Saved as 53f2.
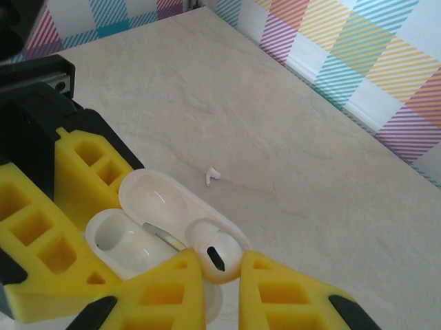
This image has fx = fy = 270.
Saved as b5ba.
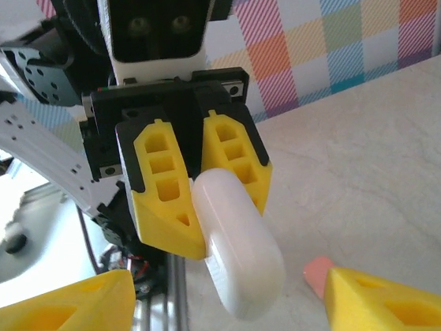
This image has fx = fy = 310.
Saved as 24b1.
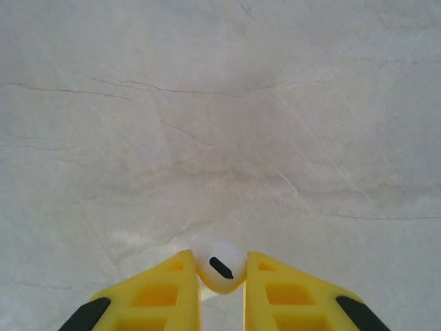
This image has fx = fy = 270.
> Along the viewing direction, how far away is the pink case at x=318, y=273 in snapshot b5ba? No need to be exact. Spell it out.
four hundred twenty millimetres
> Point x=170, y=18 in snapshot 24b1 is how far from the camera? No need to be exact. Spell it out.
one hundred twenty-four millimetres
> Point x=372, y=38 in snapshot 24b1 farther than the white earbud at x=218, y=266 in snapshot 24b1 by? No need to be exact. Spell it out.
thirty-five millimetres
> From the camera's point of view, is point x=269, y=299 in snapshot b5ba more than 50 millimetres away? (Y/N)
Y
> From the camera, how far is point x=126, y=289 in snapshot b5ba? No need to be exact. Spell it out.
eighty-seven millimetres
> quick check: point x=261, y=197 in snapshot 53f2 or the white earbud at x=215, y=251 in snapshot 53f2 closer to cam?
the white earbud at x=215, y=251 in snapshot 53f2
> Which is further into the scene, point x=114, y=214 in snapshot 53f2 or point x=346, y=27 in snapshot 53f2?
point x=346, y=27 in snapshot 53f2
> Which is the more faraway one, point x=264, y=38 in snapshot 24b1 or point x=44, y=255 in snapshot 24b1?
point x=44, y=255 in snapshot 24b1
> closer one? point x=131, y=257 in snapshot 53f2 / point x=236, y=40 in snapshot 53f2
point x=131, y=257 in snapshot 53f2
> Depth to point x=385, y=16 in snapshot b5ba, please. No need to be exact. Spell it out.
six hundred ninety-four millimetres
